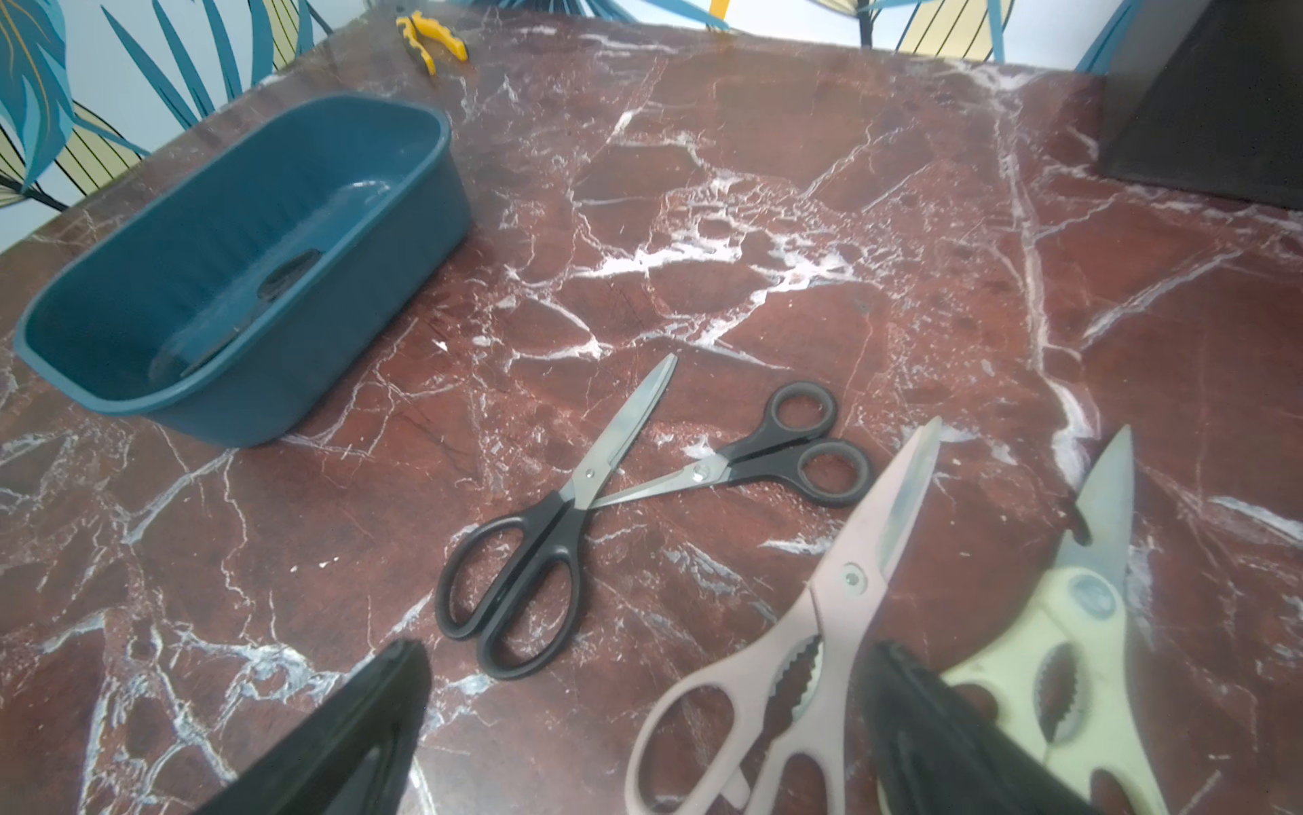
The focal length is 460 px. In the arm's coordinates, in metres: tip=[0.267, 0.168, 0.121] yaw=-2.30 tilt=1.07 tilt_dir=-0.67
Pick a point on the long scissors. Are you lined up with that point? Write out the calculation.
Long scissors: at (554, 521)
Where the gripper would land if lowered vertically: (668, 699)
Error right in the picture ≈ -0.053 m
Error up in the picture ≈ 0.069 m
Picture right, in the arm's axes = (cos(yaw), sin(yaw)) = (cos(-2.30), sin(-2.30)) = (-0.666, -0.746)
Picture up, in the arm's axes = (-sin(yaw), cos(yaw)) = (0.746, -0.666)
Move = error right * picture right + error up * picture up = -0.053 * (-0.666, -0.746) + 0.069 * (0.746, -0.666) = (0.087, -0.006) m
Target = tip + move = (0.267, 0.168) + (0.087, -0.006) = (0.354, 0.162) m
Distance to move = sqrt(0.087^2 + (-0.006)^2) = 0.087 m
Lined up (within 0.02 m)? 0.087 >= 0.02, so no
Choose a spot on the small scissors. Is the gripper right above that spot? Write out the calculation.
Small scissors: at (771, 456)
Where the gripper would land if lowered vertically: (668, 699)
Error right in the picture ≈ 0.053 m
Error up in the picture ≈ 0.094 m
Picture right, in the arm's axes = (cos(yaw), sin(yaw)) = (cos(-2.30), sin(-2.30)) = (-0.666, -0.746)
Picture up, in the arm's axes = (-sin(yaw), cos(yaw)) = (0.746, -0.666)
Move = error right * picture right + error up * picture up = 0.053 * (-0.666, -0.746) + 0.094 * (0.746, -0.666) = (0.035, -0.102) m
Target = tip + move = (0.267, 0.168) + (0.035, -0.102) = (0.302, 0.066) m
Distance to move = sqrt(0.035^2 + (-0.102)^2) = 0.108 m
Lined up (within 0.02 m)? 0.108 >= 0.02, so no
